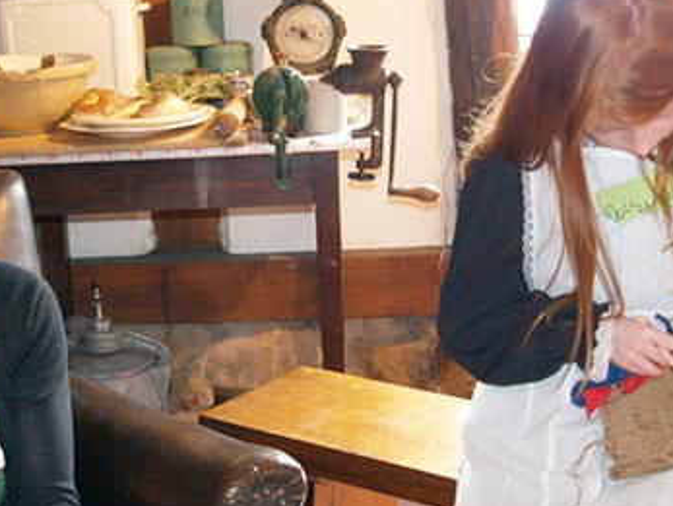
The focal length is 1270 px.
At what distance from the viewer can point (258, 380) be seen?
143 inches

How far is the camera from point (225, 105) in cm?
285

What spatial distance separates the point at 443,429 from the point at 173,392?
1.64 metres

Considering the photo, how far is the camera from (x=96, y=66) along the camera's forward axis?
2.98m

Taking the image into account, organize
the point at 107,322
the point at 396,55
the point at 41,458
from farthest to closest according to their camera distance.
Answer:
the point at 396,55, the point at 107,322, the point at 41,458

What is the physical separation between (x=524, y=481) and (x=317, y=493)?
65 centimetres

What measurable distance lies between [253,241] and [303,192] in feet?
2.72

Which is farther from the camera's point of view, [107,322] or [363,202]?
[363,202]

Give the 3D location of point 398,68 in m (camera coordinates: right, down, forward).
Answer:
(0.17, -0.49, 3.43)

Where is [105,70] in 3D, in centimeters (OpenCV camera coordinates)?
(-56, -44, 308)

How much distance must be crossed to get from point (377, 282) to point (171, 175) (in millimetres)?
968

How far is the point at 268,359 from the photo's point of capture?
3620 millimetres

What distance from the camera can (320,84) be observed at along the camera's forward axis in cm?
270

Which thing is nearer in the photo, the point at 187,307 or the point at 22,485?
the point at 22,485

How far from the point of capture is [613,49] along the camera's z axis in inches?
58.6

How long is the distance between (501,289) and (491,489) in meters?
0.26

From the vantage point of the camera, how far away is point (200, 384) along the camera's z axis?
3.63m

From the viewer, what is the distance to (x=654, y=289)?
1644 mm

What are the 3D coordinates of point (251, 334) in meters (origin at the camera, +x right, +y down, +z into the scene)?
(-0.24, 0.23, 3.60)

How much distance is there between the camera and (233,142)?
2677 millimetres

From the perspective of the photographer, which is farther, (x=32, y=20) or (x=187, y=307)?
(x=187, y=307)

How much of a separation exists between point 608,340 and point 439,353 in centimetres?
203

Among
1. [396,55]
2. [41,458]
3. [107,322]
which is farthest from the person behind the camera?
[396,55]
